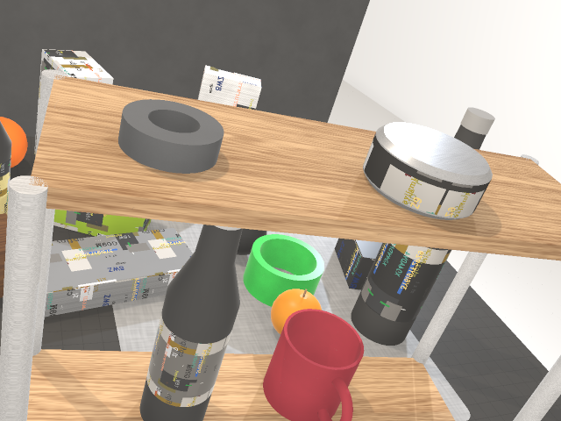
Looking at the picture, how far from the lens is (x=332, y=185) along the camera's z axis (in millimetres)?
381

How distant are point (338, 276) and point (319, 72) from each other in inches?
22.88

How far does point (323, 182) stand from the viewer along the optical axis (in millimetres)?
381

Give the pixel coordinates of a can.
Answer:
(426, 171)

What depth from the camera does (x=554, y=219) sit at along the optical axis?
0.440m

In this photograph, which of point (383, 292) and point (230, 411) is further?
point (383, 292)

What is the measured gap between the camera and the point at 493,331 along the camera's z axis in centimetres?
80.6

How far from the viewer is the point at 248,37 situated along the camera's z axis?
1.136 meters

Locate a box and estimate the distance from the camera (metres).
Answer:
(112,269), 0.635 metres

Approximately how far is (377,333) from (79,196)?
0.495m

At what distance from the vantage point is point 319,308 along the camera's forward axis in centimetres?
65.9

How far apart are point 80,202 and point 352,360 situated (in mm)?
361

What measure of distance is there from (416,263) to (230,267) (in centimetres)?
28.9

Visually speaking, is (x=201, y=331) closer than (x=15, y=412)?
No

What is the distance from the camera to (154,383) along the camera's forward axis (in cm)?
48.3

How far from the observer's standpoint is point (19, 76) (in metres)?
1.024

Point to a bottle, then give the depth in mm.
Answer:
(194, 330), 441 mm

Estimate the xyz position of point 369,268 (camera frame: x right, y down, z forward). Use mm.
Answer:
(121, 80, 779)

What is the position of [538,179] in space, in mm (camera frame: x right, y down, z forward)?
(231, -28, 511)
